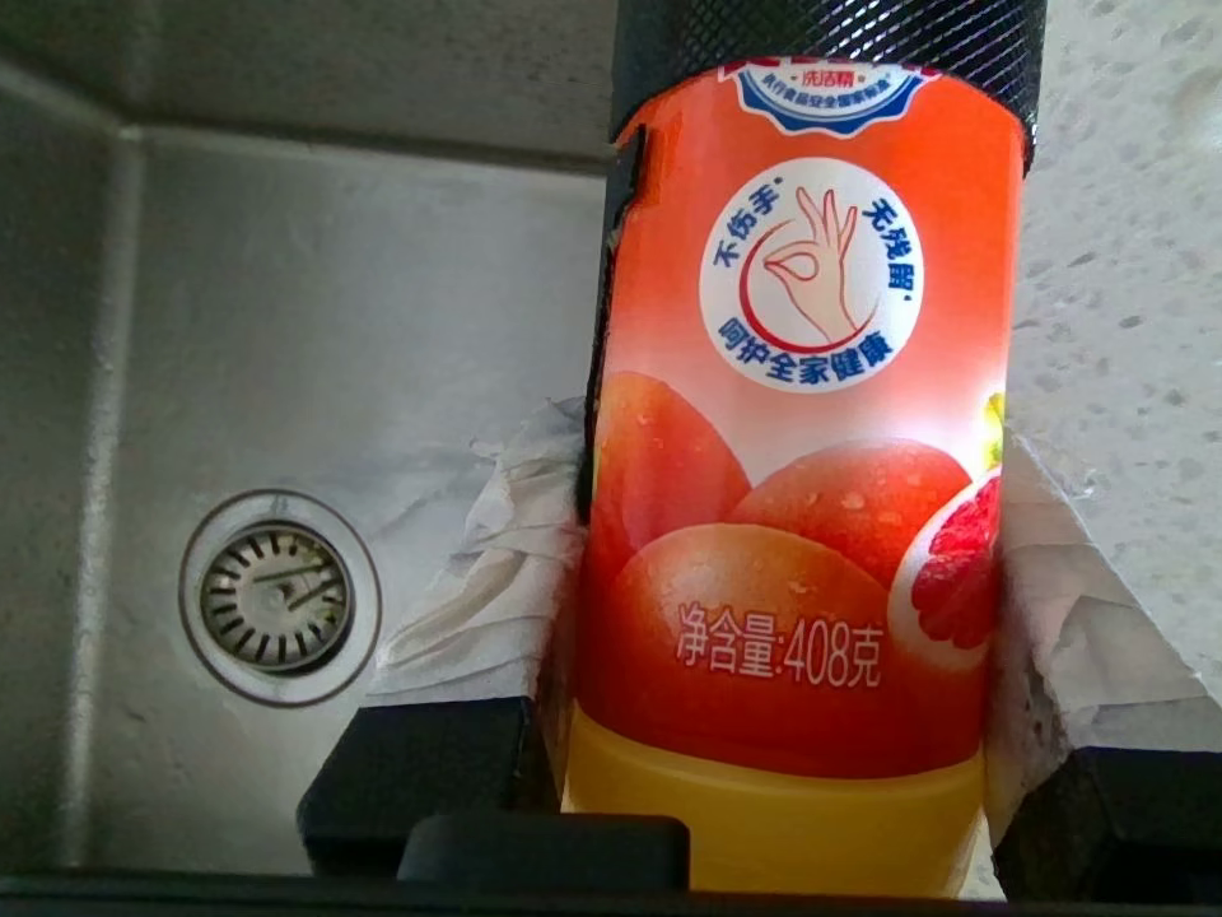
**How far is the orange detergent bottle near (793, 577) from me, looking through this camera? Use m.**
0.094

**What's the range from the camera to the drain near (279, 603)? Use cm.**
43.3

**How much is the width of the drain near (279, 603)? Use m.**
0.078

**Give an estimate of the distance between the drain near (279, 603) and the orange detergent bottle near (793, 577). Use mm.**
411

